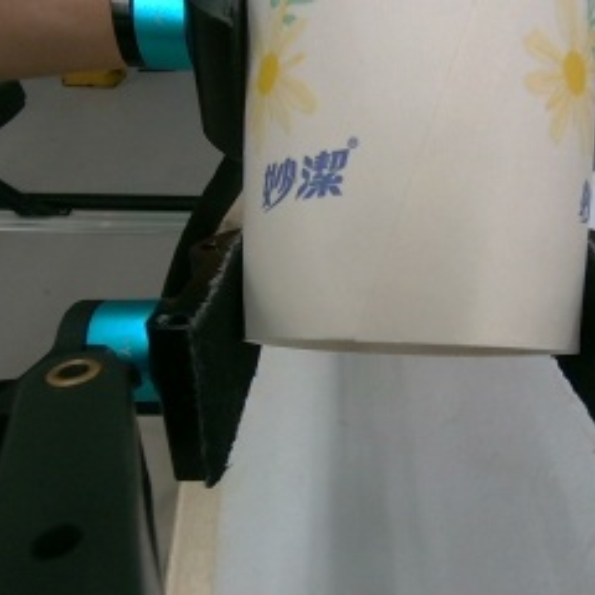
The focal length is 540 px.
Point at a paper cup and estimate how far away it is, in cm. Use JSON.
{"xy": [422, 115], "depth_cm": 7.3}
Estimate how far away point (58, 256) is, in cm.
127.1
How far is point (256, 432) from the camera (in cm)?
20.9
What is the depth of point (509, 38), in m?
0.073
